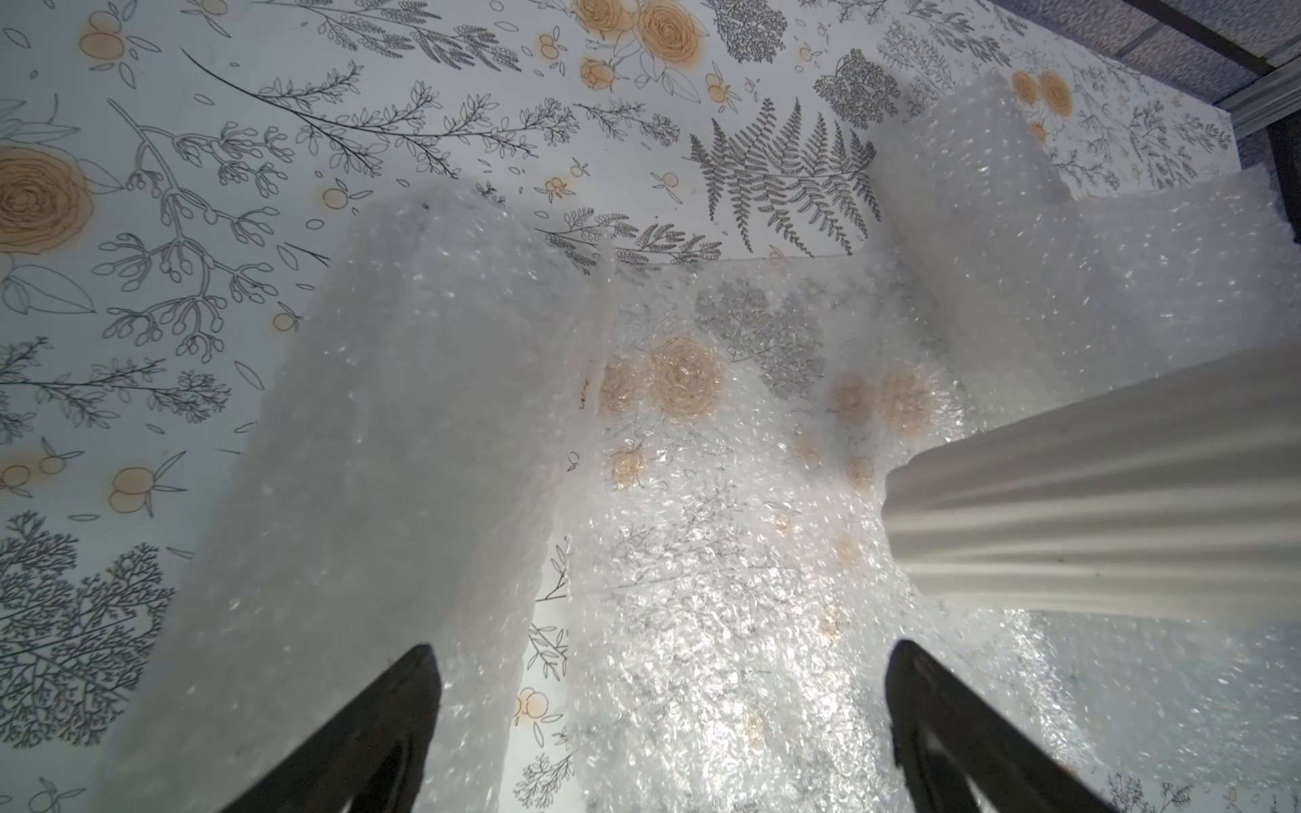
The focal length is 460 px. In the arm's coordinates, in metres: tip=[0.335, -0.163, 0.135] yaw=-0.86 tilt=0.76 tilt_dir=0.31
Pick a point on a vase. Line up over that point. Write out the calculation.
Vase: at (1098, 505)
Where the gripper would land: (566, 582)
Gap right in the picture ≈ 0.123 m
Gap up in the picture ≈ 0.030 m
Picture right, in the arm's axes = (cos(yaw), sin(yaw)) = (cos(-0.86), sin(-0.86)) = (0.652, -0.758)
Picture up, in the arm's axes = (-sin(yaw), cos(yaw)) = (0.758, 0.652)
Move = gap right * picture right + gap up * picture up = 0.123 * (0.652, -0.758) + 0.030 * (0.758, 0.652) = (0.103, -0.074) m
Target = tip + move = (0.335, -0.163) + (0.103, -0.074) = (0.438, -0.237) m
Distance to move = sqrt(0.103^2 + (-0.074)^2) = 0.127 m
Already lined up (within 0.02 m)? 0.127 >= 0.02, so no
